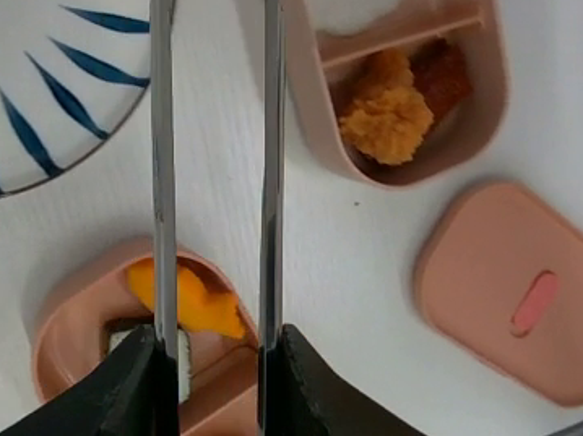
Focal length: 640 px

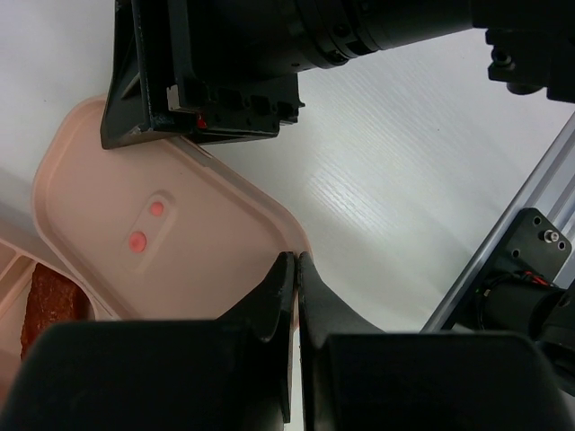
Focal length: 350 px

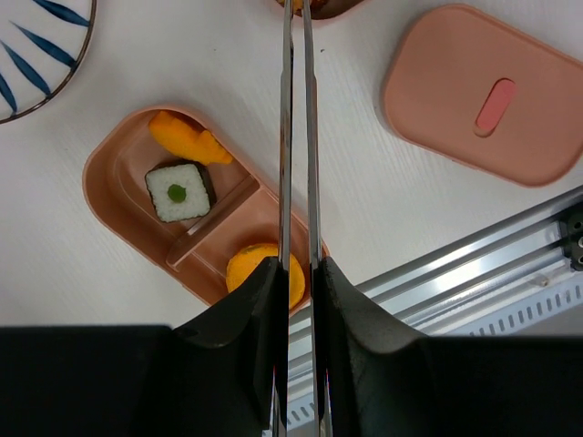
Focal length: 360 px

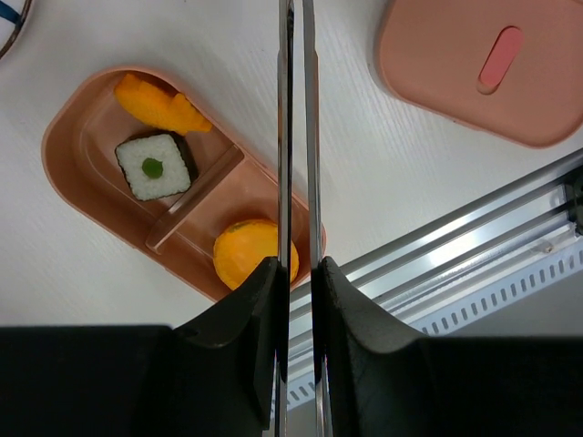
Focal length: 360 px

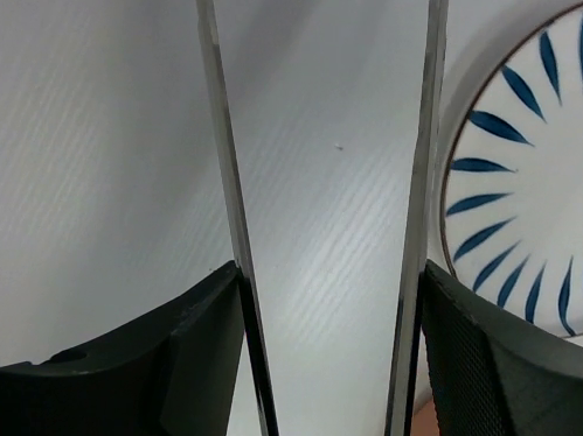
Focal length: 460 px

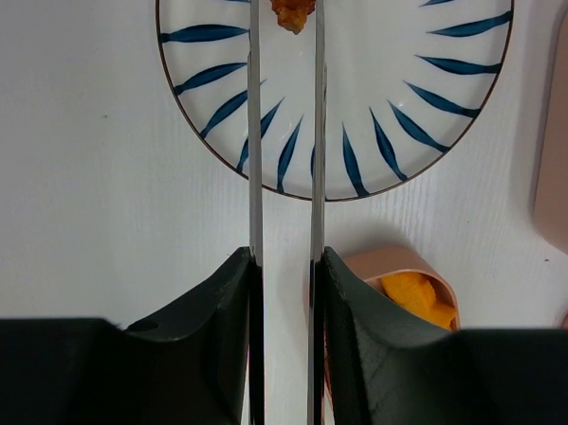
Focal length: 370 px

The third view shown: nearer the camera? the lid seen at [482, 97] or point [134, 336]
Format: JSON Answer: {"value": "point [134, 336]"}
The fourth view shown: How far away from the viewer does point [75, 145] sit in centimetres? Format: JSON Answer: {"value_cm": 23.5}
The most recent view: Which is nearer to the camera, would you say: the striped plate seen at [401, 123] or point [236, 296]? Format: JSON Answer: {"value": "point [236, 296]"}
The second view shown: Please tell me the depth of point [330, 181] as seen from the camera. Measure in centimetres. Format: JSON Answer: {"value_cm": 29.6}
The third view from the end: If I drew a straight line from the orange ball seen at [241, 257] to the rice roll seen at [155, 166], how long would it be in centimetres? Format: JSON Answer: {"value_cm": 8.8}
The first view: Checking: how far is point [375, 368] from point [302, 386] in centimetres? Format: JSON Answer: {"value_cm": 29.9}
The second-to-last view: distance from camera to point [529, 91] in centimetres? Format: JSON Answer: {"value_cm": 23.1}
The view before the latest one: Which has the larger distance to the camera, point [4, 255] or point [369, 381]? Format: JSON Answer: {"value": "point [369, 381]"}
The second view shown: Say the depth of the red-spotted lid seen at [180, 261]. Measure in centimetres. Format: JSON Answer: {"value_cm": 16.4}
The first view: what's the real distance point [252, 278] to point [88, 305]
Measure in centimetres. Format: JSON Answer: {"value_cm": 9.0}
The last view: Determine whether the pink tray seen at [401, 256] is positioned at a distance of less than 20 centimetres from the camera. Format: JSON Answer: {"value": false}
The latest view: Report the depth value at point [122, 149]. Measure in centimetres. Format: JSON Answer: {"value_cm": 23.9}
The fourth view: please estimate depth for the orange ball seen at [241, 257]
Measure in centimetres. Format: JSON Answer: {"value_cm": 26.7}
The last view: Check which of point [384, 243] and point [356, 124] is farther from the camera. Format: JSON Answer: {"value": "point [384, 243]"}
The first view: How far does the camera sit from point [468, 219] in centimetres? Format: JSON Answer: {"value_cm": 39.3}
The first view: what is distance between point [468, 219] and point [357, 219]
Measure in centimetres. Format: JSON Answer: {"value_cm": 7.1}
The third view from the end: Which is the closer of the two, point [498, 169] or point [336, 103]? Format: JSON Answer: {"value": "point [336, 103]"}
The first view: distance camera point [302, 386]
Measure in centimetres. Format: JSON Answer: {"value_cm": 10.3}
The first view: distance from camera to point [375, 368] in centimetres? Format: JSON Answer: {"value_cm": 39.1}
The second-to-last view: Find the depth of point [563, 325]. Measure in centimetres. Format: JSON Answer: {"value_cm": 28.4}
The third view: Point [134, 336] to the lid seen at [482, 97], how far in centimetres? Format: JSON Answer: {"value_cm": 31.4}
